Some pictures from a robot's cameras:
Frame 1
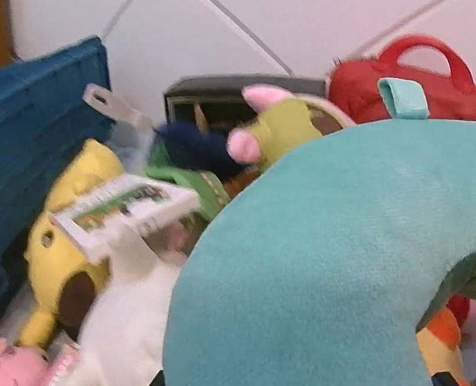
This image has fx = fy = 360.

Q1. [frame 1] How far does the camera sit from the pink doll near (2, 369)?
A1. 30.1cm

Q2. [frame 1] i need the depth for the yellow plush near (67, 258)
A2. 35.5cm

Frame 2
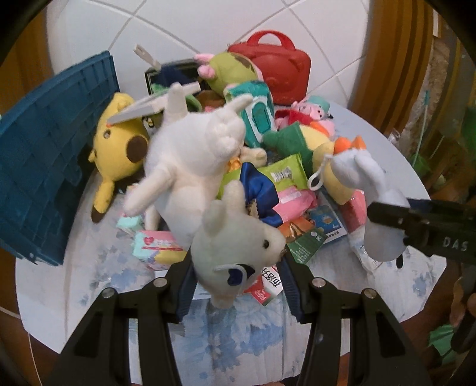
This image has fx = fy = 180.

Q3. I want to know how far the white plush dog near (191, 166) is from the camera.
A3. 19.1cm

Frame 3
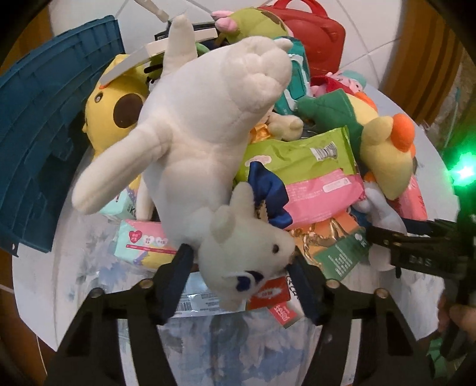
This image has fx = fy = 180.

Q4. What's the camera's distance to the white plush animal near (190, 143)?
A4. 11.5cm

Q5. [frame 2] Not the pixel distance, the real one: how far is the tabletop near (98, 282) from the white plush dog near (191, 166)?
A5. 27.7cm

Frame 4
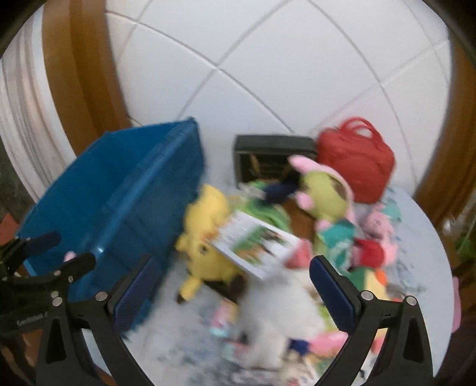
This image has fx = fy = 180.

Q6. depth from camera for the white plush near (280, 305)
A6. 24.5cm

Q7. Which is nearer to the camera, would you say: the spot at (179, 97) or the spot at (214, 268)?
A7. The spot at (214, 268)

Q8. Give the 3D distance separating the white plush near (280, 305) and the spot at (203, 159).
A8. 48.2cm

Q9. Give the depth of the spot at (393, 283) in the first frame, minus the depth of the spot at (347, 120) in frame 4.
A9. -39.4cm

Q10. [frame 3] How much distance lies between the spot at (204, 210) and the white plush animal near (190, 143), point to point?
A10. 4.6cm

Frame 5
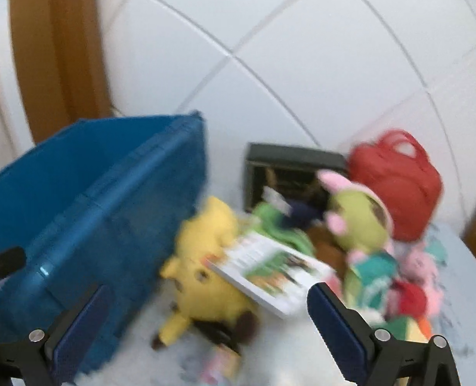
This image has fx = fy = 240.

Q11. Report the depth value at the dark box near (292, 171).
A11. 60.0cm

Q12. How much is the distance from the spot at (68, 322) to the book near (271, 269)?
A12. 28.1cm

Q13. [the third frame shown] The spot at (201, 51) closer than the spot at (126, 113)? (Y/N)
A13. N

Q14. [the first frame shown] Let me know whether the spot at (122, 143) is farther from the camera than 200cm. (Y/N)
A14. N

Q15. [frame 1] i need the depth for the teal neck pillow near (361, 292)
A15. 8.8cm

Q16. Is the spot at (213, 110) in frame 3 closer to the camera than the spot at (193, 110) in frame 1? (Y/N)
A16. Y

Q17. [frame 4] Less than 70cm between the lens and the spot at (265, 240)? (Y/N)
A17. Y

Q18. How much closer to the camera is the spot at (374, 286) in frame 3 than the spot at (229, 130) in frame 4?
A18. 50.7cm

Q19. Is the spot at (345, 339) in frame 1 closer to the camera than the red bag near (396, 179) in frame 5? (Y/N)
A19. Y

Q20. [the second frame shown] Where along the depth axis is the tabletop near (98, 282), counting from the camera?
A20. 23.4cm

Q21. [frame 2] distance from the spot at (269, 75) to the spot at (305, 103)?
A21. 15.3cm

